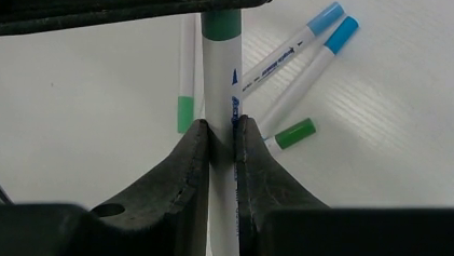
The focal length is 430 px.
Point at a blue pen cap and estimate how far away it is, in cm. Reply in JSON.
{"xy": [347, 27], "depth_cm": 33.0}
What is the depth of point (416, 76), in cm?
30.9
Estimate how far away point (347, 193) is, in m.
0.30
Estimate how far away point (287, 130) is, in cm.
32.7
